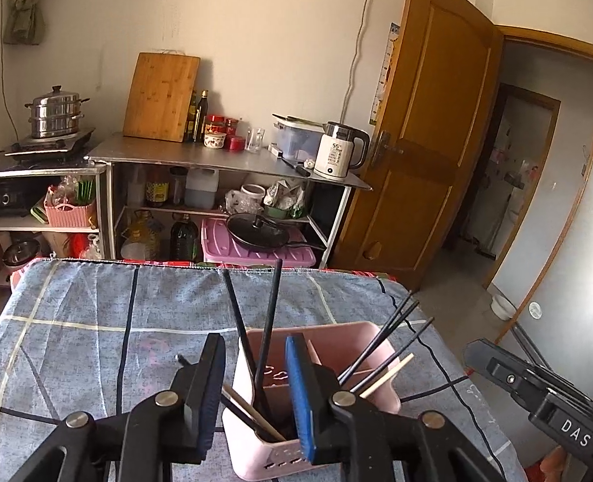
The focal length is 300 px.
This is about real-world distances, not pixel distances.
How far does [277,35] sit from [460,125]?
1100 millimetres

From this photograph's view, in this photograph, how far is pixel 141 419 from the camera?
2.32 inches

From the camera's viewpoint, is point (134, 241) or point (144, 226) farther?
point (144, 226)

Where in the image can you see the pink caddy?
[375,360]

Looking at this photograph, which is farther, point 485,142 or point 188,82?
point 485,142

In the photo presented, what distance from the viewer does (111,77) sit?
110.6cm

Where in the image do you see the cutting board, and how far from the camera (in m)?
(161, 97), 1.206 m

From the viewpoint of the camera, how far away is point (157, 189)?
1337mm

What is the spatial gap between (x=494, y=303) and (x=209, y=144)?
8.441 ft

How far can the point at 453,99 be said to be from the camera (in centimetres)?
134.0

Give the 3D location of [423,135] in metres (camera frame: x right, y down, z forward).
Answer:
(0.673, -0.555, 1.402)

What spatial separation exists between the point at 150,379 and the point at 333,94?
1.620 metres

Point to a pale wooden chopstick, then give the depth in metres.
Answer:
(254, 414), 0.185 metres

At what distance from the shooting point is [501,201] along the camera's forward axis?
317.4 cm

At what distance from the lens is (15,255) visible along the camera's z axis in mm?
960

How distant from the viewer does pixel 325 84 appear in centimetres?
148.2

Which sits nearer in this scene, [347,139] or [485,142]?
[347,139]

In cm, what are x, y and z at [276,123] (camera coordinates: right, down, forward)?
(-9.4, -62.7, 151.1)

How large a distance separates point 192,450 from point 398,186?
1.608m

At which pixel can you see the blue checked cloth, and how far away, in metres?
(77, 352), 0.290 metres

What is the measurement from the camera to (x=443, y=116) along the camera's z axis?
1377mm
